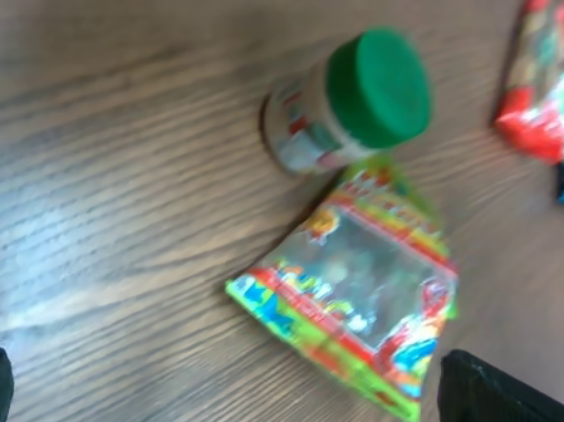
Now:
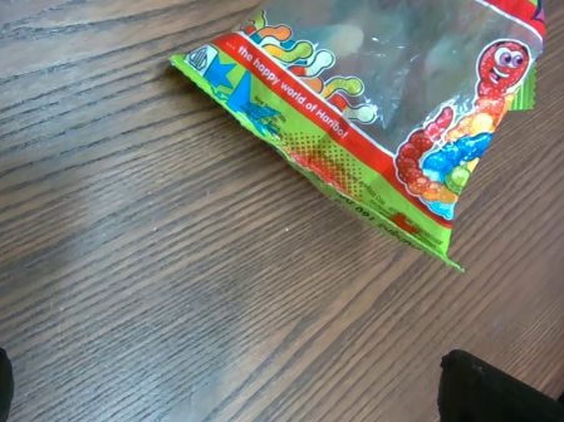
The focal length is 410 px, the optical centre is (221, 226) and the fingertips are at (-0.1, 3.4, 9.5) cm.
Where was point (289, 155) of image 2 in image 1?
[303, 350]
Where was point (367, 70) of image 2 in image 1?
[353, 296]
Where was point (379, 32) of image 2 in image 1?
[357, 270]
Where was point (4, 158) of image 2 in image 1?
[111, 359]
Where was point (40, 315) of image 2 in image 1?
out of view
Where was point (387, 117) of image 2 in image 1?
[369, 327]
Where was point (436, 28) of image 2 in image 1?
[391, 268]
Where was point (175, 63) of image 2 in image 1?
[226, 288]
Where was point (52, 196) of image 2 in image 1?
[140, 385]
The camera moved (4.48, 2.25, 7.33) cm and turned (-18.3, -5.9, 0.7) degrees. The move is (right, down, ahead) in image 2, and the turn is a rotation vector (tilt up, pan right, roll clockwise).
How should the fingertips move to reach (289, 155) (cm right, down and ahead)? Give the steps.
In image 1: (303, 350)
Lens distortion: small
Corrected for the turn = (303, 350) rotated by (18.3, 5.9, -0.7) degrees = (344, 216)
Parallax in y = 216 − 155 = 61 px
Pixels from centre = 216 − 226 = -10 px
Depth = (focal length × move down − pixels from centre × move ahead) ÷ parallax = (410 × 2.25 − (-10) × 7.33) ÷ 61 = (922.5 − (-73.3)) ÷ 61 = 995.8 ÷ 61 = 16.3 cm
Right of the camera = (x − centre x) × depth ÷ focal length = (289 − 221) × 16.3 ÷ 410 = 2.7 cm
Down from the camera = (y − centre y) × depth ÷ focal length = (155 − 226) × 16.3 ÷ 410 = -2.8 cm
Offset = (right, down, depth) − fingertips = (2.7, -2.8, 16.3) − (-0.1, 3.4, 9.5) = (2.8, -6.2, 6.8) cm
Between the fingers? no
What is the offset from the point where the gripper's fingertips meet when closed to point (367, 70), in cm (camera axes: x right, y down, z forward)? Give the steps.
In image 1: (353, 296)
Lens distortion: small
Corrected for the turn = (353, 296) rotated by (18.3, 5.9, -0.7) degrees = (401, 162)
Parallax in y = 162 − 70 = 92 px
Pixels from centre = 162 − 226 = -64 px
Depth = (focal length × move down − pixels from centre × move ahead) ÷ parallax = (410 × 2.25 − (-64) × 7.33) ÷ 92 = (922.5 − (-469.12)) ÷ 92 = 1391.62 ÷ 92 = 15.1 cm
Right of the camera = (x − centre x) × depth ÷ focal length = (367 − 221) × 15.1 ÷ 410 = 5.4 cm
Down from the camera = (y − centre y) × depth ÷ focal length = (70 − 226) × 15.1 ÷ 410 = -5.7 cm
Offset = (right, down, depth) − fingertips = (5.4, -5.7, 15.1) − (-0.1, 3.4, 9.5) = (5.5, -9.1, 5.6) cm
Between the fingers? no
